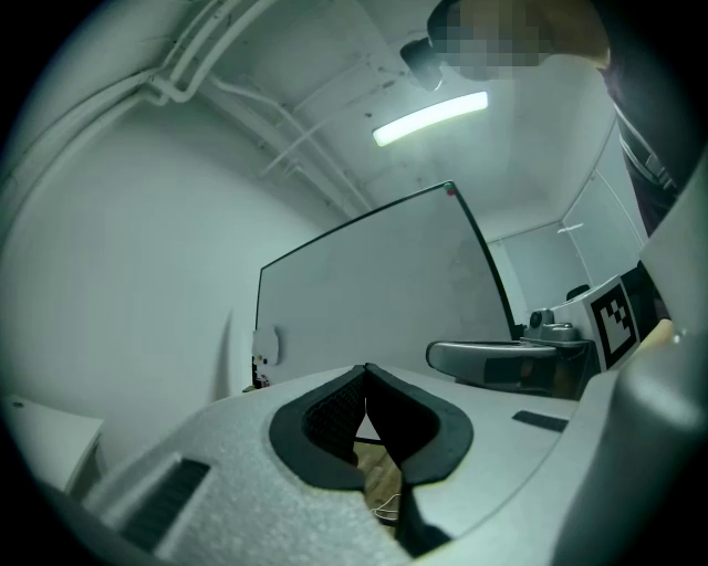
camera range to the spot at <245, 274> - 1.3 meters
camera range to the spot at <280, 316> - 0.8 meters
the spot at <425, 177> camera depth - 2.6 meters
